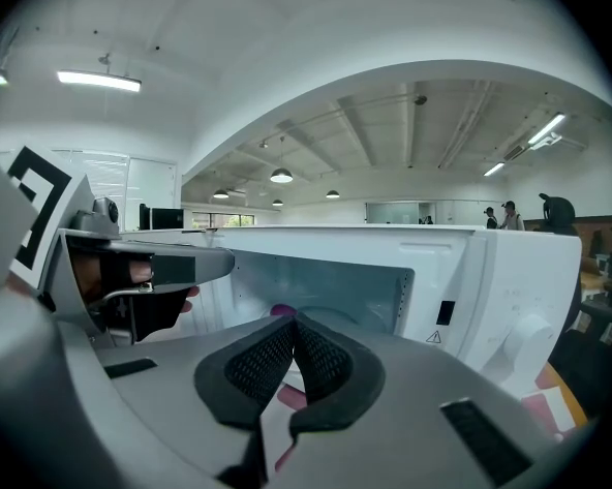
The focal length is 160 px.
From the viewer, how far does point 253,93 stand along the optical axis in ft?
4.29

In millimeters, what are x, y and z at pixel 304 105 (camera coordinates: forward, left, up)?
(1145, -4, 1279)

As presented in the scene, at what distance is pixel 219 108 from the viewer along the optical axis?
170.6 centimetres

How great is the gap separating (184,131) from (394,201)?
6067 mm

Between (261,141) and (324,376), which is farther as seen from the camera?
(261,141)

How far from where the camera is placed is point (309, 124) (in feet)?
9.70

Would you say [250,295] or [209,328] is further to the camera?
[250,295]

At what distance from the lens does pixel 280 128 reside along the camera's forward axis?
2.93 meters

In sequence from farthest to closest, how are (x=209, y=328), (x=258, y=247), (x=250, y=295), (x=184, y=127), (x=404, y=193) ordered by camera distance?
(x=404, y=193), (x=184, y=127), (x=250, y=295), (x=209, y=328), (x=258, y=247)

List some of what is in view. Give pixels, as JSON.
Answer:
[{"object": "microwave", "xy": [485, 274]}]

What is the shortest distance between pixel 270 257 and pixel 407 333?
0.33m

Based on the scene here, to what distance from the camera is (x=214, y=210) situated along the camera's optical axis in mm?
4885

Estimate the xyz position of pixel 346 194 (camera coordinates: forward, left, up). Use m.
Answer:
(5.397, -1.486, 1.778)

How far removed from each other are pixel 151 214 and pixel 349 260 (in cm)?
162.9

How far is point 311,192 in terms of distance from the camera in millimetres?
5744

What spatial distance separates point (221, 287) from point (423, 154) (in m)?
5.66

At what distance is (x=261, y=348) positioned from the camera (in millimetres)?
73

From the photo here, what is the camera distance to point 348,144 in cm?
374.0
